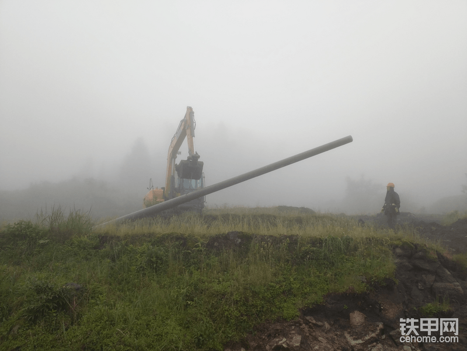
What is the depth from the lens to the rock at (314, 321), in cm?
410.9
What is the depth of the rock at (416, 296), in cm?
463.7
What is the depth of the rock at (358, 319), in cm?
419.5
